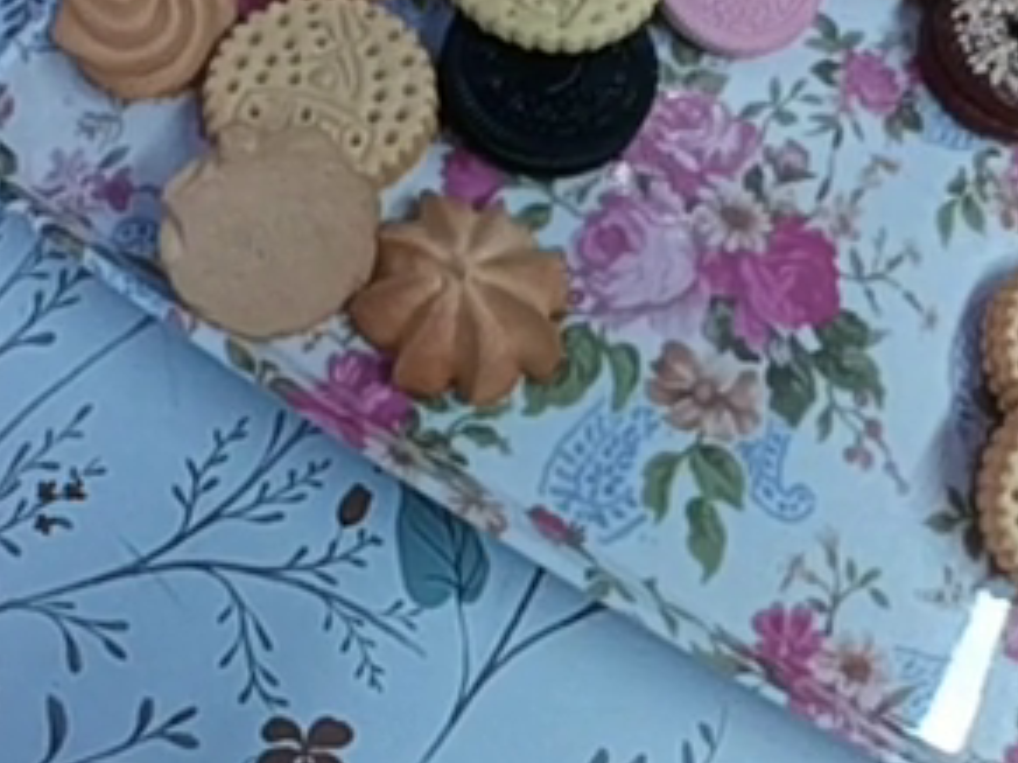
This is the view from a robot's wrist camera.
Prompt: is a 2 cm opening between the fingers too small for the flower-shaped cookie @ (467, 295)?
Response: Yes.

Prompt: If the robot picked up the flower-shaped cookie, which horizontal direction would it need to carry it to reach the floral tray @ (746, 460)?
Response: right

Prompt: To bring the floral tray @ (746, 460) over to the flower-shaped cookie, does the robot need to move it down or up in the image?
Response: up

